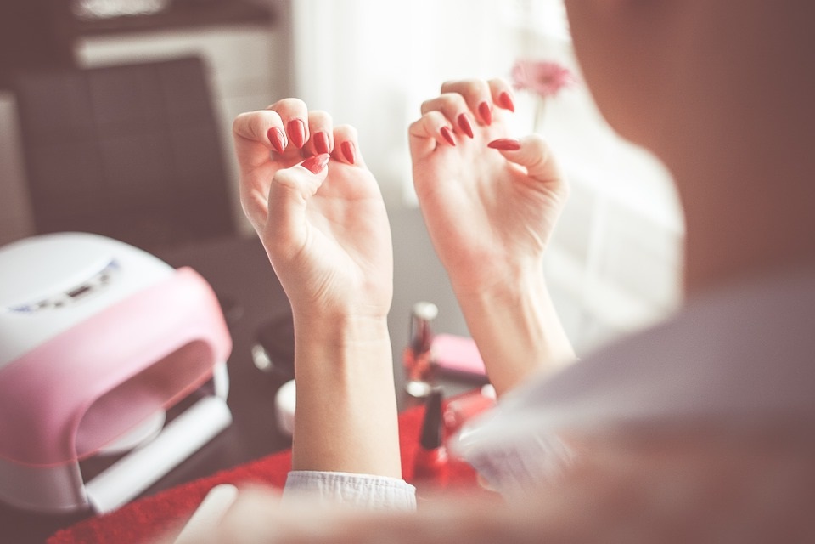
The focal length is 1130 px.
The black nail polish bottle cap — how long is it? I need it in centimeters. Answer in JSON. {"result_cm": 4.2}
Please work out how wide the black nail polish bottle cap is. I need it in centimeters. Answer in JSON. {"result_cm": 1.2}
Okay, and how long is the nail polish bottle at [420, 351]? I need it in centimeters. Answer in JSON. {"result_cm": 7.5}
